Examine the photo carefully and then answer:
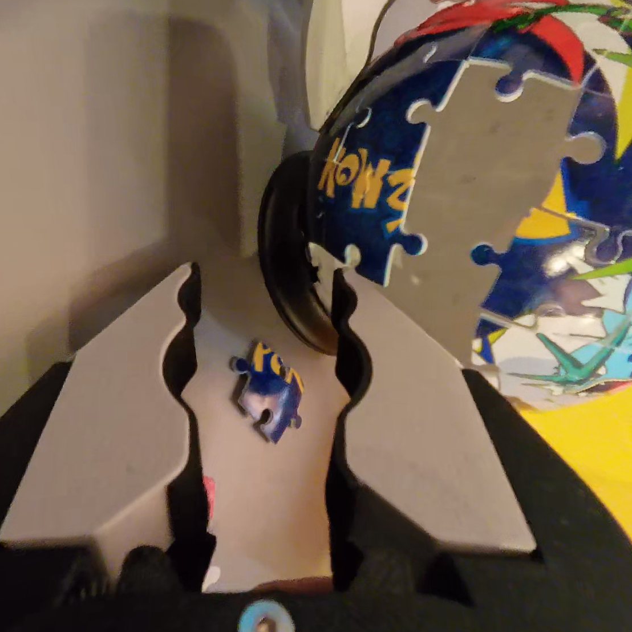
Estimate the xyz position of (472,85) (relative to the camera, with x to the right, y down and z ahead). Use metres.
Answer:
(0.035, -0.054, 0.112)

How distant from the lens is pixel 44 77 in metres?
0.118

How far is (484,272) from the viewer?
0.113 metres

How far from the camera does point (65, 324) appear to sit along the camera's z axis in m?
0.117

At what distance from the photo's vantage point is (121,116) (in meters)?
0.134

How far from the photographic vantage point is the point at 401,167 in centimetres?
11.8

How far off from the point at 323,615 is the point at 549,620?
0.091 ft

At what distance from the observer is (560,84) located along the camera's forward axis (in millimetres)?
106

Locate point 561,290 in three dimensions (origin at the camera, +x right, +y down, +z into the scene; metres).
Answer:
(0.053, -0.006, 0.110)

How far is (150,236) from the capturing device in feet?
0.456

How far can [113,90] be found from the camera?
0.438 ft

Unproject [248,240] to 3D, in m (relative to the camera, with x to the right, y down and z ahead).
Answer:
(-0.027, -0.029, 0.170)

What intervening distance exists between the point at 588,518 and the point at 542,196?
0.066 meters

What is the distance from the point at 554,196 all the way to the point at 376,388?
58 millimetres

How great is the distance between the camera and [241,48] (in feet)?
0.576
